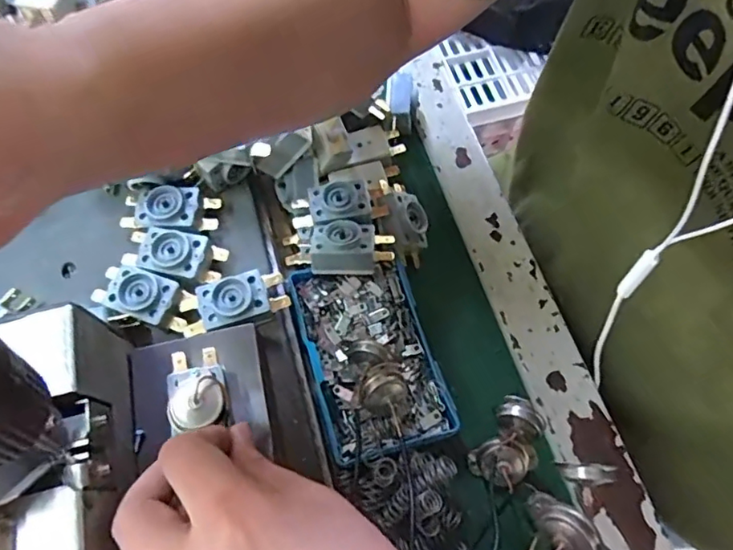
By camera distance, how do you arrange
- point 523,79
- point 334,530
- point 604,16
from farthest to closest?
point 523,79, point 604,16, point 334,530

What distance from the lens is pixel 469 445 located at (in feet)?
1.039

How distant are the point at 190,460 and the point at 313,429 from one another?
109 millimetres

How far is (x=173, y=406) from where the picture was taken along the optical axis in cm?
25.3

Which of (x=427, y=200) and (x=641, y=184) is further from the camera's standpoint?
(x=427, y=200)

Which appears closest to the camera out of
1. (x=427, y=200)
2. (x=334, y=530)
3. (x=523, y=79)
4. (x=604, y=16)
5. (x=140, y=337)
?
(x=334, y=530)

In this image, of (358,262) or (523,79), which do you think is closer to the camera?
(358,262)

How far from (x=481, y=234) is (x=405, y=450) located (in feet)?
0.496

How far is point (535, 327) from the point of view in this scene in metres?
0.347

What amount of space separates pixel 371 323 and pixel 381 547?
0.504ft

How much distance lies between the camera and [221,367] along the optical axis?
0.272 m

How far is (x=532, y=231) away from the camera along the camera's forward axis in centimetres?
40.0

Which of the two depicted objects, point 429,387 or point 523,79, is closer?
point 429,387

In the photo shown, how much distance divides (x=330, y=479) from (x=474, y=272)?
0.157m

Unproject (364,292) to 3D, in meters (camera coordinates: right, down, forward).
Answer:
(-0.001, 0.011, 0.337)

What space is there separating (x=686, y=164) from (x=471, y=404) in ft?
0.558

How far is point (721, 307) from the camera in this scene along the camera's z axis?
0.267m

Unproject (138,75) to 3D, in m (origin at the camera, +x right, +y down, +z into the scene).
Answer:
(-0.063, -0.055, 0.145)

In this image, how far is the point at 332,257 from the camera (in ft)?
1.042

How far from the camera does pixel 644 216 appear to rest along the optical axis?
299mm

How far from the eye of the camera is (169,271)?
0.304m

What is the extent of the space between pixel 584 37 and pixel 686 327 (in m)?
0.160

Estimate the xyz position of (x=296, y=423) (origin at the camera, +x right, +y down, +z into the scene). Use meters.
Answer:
(-0.038, 0.079, 0.293)
